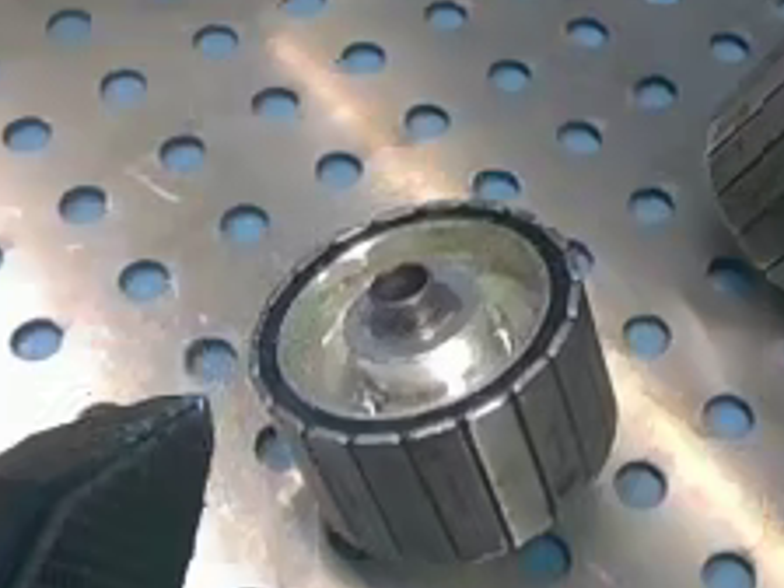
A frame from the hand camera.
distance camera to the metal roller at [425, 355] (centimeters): 15.1
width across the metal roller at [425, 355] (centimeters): 3.4
